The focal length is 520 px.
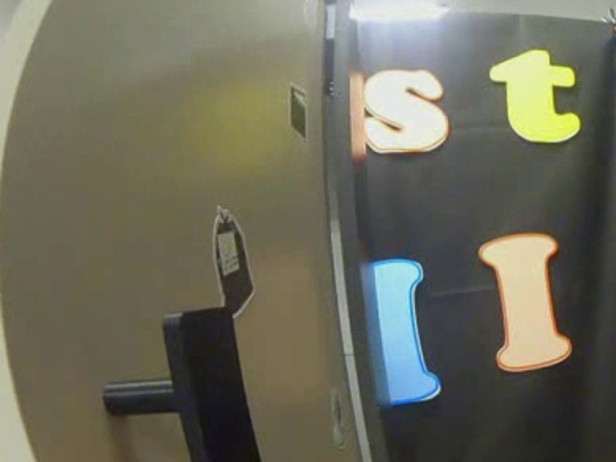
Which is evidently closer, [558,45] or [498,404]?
[498,404]

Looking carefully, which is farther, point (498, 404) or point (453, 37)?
point (453, 37)

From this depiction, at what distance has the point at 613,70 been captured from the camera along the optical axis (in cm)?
101.5

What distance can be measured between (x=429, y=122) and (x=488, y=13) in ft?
1.29

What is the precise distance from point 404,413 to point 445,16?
3.164ft

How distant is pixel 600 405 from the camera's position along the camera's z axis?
83.0 centimetres

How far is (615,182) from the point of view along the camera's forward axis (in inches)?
36.87

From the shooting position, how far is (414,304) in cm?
87.3

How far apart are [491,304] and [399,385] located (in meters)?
0.25

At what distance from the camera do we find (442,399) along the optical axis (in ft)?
2.79

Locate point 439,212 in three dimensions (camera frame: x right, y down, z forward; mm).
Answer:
(242, -41, 927)

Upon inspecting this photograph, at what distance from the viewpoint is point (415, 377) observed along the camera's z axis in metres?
0.84

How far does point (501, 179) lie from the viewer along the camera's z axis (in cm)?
95.2

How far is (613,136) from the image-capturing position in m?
0.97

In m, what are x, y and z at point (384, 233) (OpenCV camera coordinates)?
(0.136, 0.005, 0.911)

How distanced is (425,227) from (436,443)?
1.509 feet

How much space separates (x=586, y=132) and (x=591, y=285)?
1.300ft

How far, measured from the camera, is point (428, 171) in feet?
3.10

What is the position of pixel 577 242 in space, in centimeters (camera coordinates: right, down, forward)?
(53.7, 1.2, 92.2)

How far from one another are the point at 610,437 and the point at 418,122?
0.83 meters
